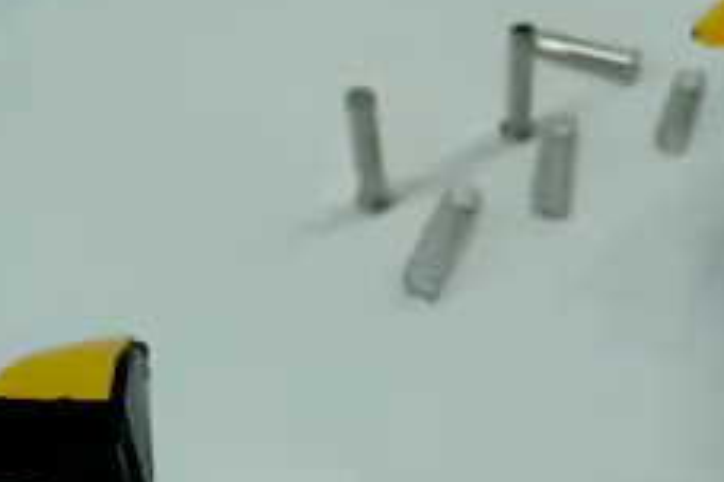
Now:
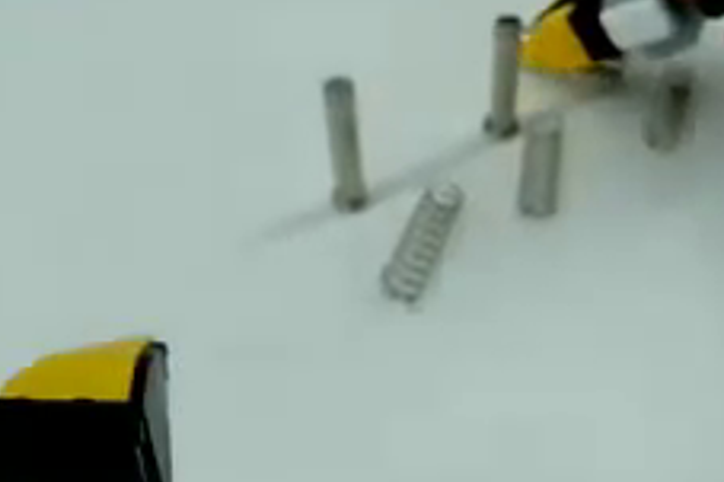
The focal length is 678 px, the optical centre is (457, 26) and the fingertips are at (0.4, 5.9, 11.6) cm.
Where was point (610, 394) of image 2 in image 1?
[624, 389]
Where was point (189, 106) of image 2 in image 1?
[215, 114]
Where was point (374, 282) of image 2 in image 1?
[395, 281]
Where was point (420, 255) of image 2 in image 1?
[440, 255]
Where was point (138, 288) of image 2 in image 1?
[160, 291]
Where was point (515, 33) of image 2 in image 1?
[529, 40]
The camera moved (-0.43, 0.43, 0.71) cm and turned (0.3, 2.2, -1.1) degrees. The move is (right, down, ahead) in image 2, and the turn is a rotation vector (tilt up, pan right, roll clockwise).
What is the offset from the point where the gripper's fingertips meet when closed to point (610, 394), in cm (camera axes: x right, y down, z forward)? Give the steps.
Match in image 1: (624, 389)
Lens distortion: too large to triangulate
Depth by eye ≈ 19.3 cm
Right of the camera ≈ 5.0 cm
Down from the camera ≈ 11.9 cm
From the fingertips = (right, down, depth) − fingertips = (5.0, 11.9, 19.3) − (0.4, 5.9, 11.6) = (4.6, 6.0, 7.7) cm
Would closing now pinch that exact spot? no
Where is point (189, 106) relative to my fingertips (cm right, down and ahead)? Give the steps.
Match in image 1: (215, 114)
Lens distortion: too large to triangulate
Depth by eye ≈ 31.3 cm
Right of the camera ≈ -13.2 cm
Down from the camera ≈ 4.0 cm
From the fingertips = (right, down, depth) − fingertips = (-13.2, 4.0, 31.3) − (0.4, 5.9, 11.6) = (-13.6, -1.9, 19.7) cm
Would closing now pinch that exact spot? no
